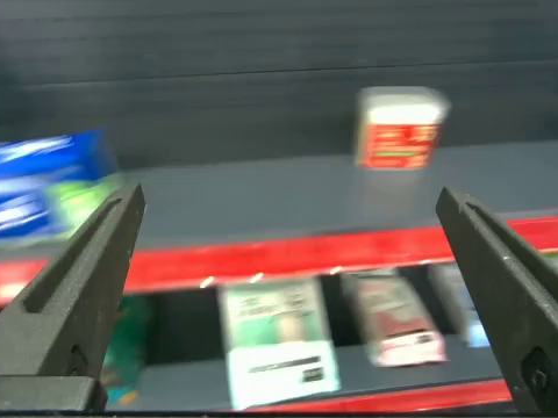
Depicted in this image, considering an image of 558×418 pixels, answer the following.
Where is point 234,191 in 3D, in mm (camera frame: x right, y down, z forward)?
(-53, -21, 452)

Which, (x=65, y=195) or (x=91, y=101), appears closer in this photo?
(x=65, y=195)

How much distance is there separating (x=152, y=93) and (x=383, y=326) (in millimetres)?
600

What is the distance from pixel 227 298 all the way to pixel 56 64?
47.9 cm

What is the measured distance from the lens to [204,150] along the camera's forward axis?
535 millimetres

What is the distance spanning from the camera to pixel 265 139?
55.6 centimetres

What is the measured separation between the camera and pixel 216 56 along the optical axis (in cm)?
60.4

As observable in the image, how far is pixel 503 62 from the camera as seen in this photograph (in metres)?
0.648

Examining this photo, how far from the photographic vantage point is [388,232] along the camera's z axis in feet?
1.291

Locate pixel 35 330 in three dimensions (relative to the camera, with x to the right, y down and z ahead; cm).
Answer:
(-4.8, 2.4, 7.2)

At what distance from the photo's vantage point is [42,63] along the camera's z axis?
58.1 centimetres

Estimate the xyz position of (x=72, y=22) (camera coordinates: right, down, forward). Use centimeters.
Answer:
(-30.5, -27.6, 55.5)

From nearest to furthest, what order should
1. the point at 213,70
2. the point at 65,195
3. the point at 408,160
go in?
the point at 65,195
the point at 408,160
the point at 213,70

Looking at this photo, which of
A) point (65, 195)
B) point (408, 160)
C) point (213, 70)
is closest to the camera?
point (65, 195)

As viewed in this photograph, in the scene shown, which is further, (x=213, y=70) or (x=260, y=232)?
(x=213, y=70)

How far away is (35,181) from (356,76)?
0.499 metres

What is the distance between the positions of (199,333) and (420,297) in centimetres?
47.8

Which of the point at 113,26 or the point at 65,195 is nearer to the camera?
the point at 65,195

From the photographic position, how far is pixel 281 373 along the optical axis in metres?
0.656

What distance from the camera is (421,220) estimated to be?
39.5 cm

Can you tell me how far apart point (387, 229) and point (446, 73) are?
39.2 centimetres

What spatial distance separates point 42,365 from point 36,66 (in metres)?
0.663

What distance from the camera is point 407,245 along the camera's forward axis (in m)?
0.398
